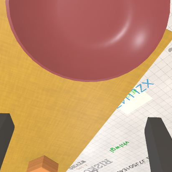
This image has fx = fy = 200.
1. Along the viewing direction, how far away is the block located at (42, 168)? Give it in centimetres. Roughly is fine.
Maybe 40cm.
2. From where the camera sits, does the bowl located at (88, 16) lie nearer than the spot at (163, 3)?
No
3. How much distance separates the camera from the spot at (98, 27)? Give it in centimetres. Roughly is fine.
Close to 22cm.
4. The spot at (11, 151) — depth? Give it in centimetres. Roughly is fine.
Depth: 41cm.
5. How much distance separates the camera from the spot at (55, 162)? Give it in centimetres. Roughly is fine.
I'd say 43cm.
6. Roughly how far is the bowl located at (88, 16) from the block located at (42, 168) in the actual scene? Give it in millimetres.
About 307mm apart.
